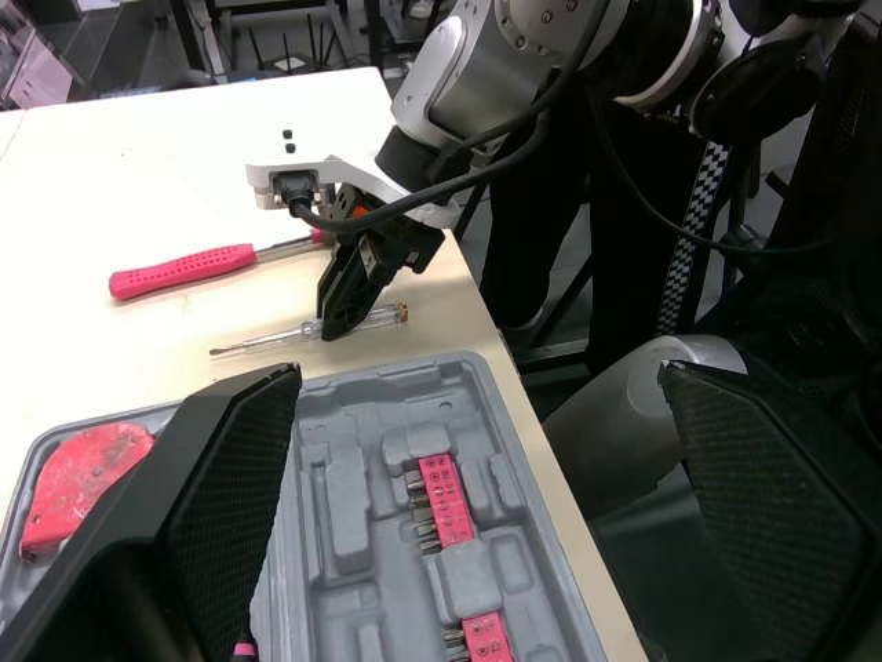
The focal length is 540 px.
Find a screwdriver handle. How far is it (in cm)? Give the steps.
Pixel: (203, 265)
Endpoints: (109, 288), (255, 253)
Apparent size = √((255 - 109)² + (288 - 253)²) = 150 px
Physical size ≈ 10.3 cm
Depth = focal length × physical size / apparent size = 540 × 10.3 / 150 = 37.1 cm
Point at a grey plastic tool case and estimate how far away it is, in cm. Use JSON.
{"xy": [347, 592], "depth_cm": 22.8}
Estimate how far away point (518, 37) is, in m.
0.248
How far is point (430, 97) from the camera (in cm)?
26.5
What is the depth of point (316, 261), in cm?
40.6
